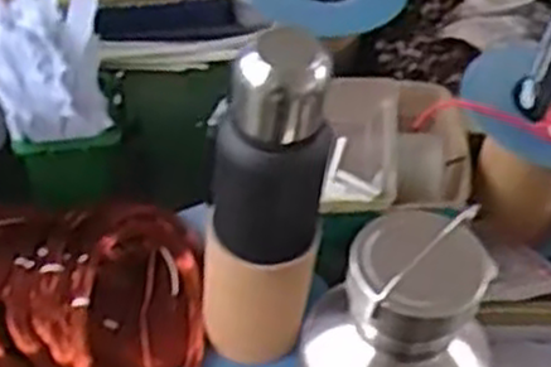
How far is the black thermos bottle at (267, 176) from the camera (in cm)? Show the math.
Opposite edges: (291, 27), (240, 365)
Physical size ≈ 24.0 cm
Apparent size = √((291 - 240)² + (365 - 27)²) = 342 px
Focal length ≈ 960 px
Depth = focal length · physical size / apparent size = 960 · 24.0 / 342 = 67.4 cm
